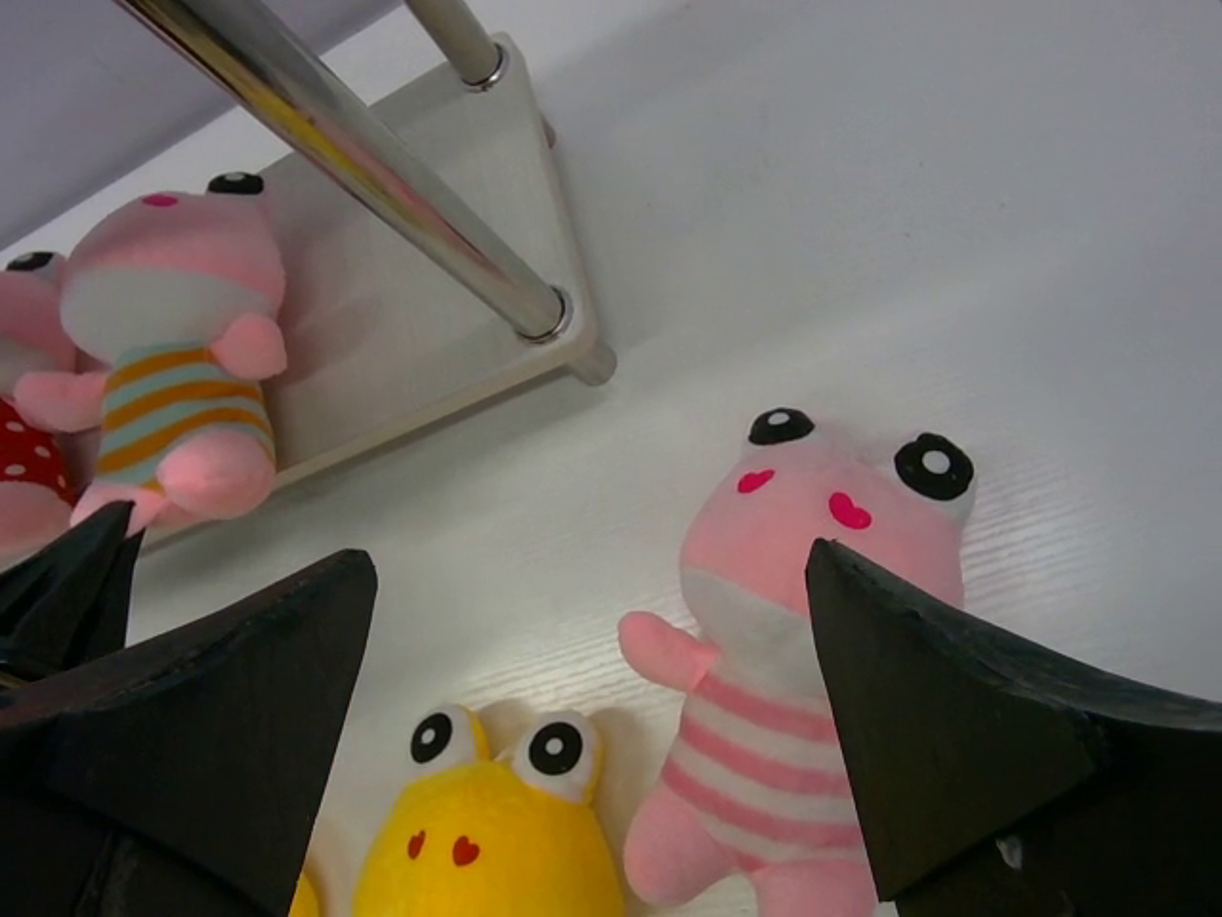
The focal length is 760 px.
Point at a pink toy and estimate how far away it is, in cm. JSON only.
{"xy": [753, 797], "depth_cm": 26.8}
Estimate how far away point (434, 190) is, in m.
0.262
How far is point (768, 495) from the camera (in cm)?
27.9
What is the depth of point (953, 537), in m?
0.278
